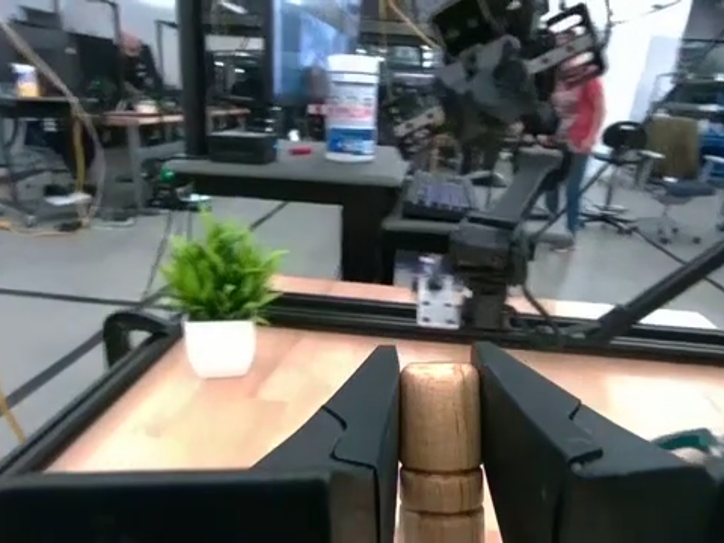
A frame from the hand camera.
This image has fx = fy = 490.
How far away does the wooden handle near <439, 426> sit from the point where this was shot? Roughly 85 mm from the viewpoint.
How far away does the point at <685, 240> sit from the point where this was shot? Roughly 4055 mm from the viewpoint.
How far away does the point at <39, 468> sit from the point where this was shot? Roughly 374 mm from the viewpoint.
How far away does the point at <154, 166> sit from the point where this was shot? Roughly 4540 mm from the viewpoint.
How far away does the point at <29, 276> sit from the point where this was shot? Roughly 2992 mm from the viewpoint.
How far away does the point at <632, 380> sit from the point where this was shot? Roughly 532 mm from the viewpoint.
